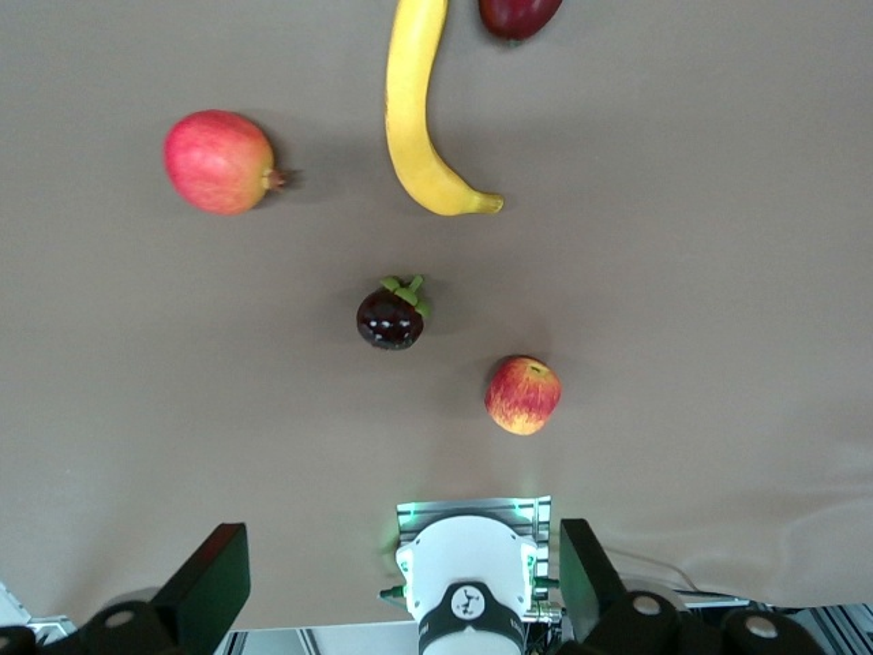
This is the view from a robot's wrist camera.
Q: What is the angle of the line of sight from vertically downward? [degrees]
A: ~31°
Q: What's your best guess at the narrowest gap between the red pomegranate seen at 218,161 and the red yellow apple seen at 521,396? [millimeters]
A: ~259 mm
